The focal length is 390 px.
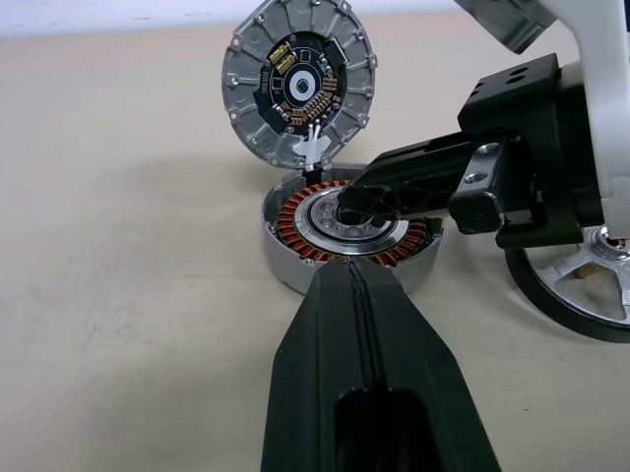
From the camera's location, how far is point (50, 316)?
18.4 cm

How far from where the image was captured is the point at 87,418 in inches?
5.74

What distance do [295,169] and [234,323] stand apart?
9.8 cm

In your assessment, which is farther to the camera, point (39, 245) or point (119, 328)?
point (39, 245)

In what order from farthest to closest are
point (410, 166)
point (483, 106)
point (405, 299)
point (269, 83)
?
1. point (269, 83)
2. point (410, 166)
3. point (483, 106)
4. point (405, 299)

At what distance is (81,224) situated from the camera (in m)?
0.24

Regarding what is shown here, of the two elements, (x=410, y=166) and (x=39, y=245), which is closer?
(x=410, y=166)

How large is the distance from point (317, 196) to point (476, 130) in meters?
0.11

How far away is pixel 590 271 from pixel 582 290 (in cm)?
1.1

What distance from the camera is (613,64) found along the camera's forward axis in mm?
96

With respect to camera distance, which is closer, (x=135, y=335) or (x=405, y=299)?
(x=405, y=299)

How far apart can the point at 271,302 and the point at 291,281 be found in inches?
0.58

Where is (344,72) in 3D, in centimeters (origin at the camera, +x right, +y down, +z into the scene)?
(1.7, -9.5, 22.1)

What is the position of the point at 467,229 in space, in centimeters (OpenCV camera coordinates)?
(4.2, -0.2, 10.7)

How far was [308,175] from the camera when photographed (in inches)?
9.16

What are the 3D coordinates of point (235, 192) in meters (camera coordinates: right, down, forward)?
(-0.054, -0.031, 0.266)

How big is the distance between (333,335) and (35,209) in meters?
0.27

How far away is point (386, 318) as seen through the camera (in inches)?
2.78

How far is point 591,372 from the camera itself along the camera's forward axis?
158mm

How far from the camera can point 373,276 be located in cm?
8.7

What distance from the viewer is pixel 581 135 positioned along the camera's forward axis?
0.11m

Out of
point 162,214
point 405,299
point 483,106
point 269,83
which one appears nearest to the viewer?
point 405,299

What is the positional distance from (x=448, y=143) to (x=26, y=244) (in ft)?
0.78
